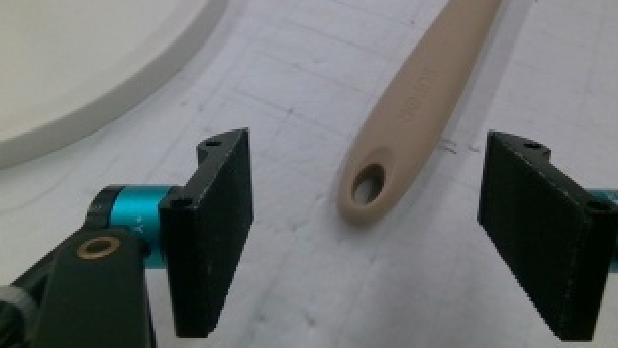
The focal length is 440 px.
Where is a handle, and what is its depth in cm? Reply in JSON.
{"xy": [408, 116], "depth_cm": 14.3}
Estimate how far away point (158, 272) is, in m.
0.119
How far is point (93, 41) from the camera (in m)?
0.166
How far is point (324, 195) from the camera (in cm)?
14.6
